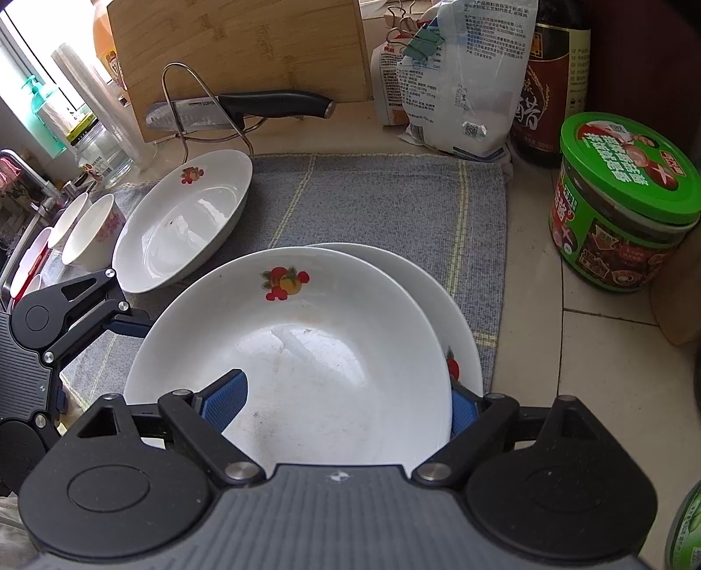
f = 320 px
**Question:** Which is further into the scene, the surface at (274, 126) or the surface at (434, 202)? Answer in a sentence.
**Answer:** The more distant is the surface at (274, 126).

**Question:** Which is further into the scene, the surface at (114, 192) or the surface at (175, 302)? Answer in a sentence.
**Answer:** The more distant is the surface at (114, 192).

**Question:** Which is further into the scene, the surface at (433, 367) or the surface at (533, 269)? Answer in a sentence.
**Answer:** The more distant is the surface at (533, 269).

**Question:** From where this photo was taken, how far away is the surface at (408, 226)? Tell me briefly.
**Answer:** 22.9cm or so.

